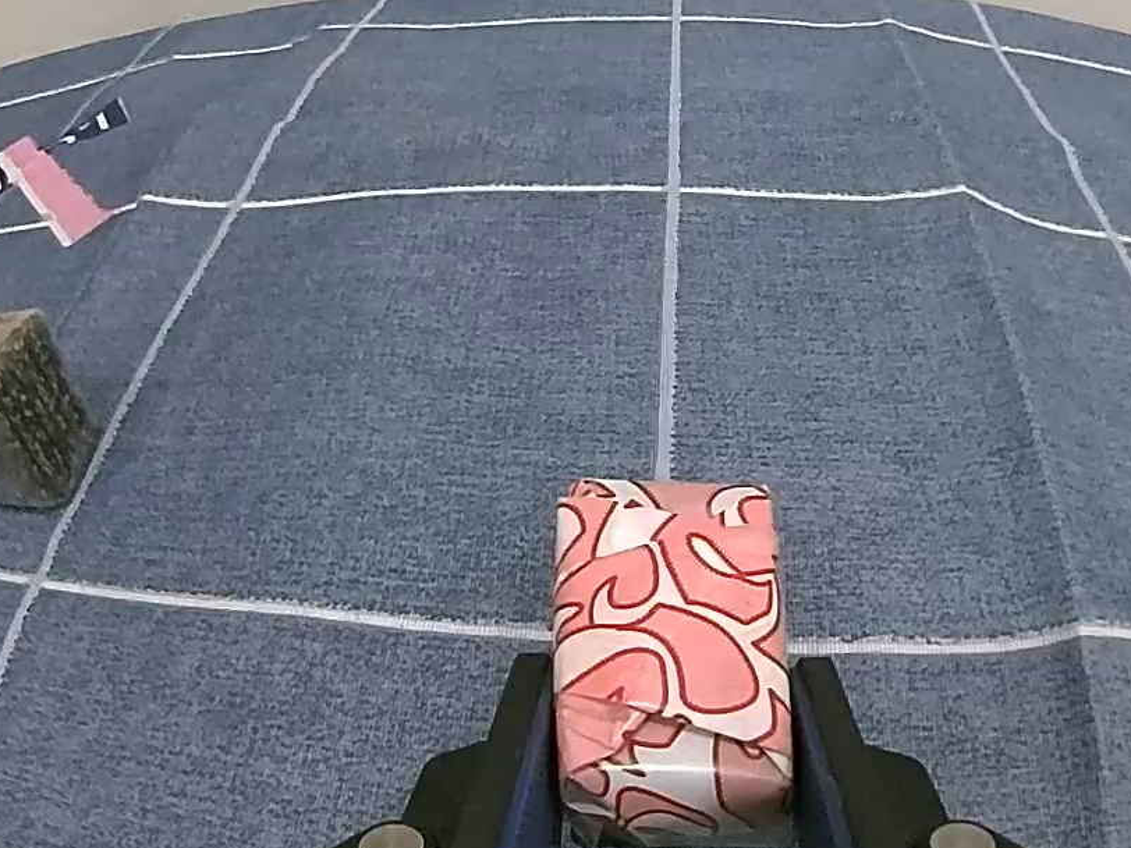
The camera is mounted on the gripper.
Of the pink patterned box and the pink strip at (71, 215), which lies nearer to the camera?
=> The nearer one is the pink patterned box.
how wide is the pink patterned box, more than 5 centimetres? True or false?
=> False
How far is the pink patterned box at (674, 730) from the pink strip at (71, 215)?
=> That's roughly 25.4 centimetres.
